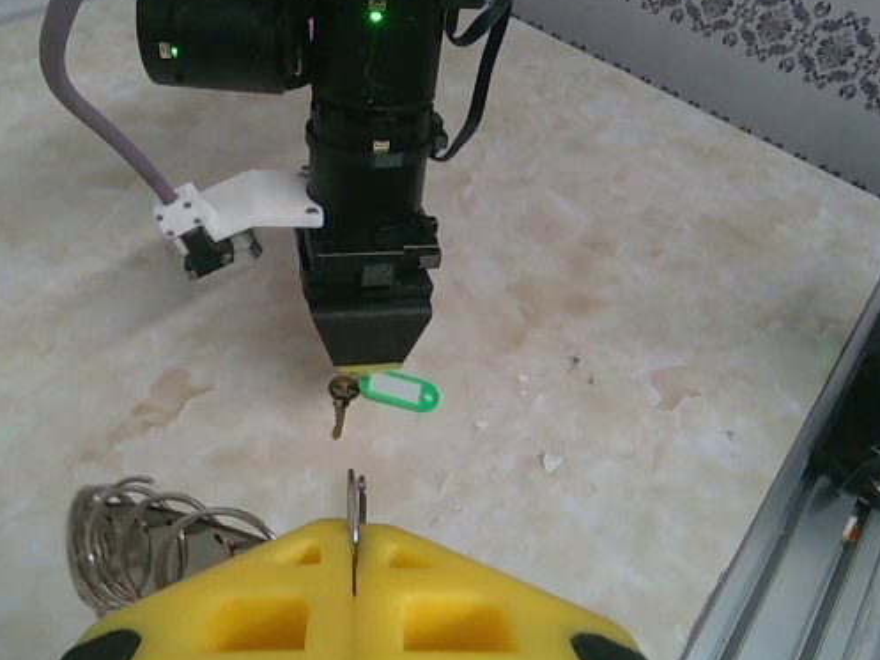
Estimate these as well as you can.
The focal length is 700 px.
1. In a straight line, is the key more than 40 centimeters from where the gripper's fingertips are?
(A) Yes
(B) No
(B)
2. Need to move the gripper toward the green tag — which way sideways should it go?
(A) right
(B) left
(A)
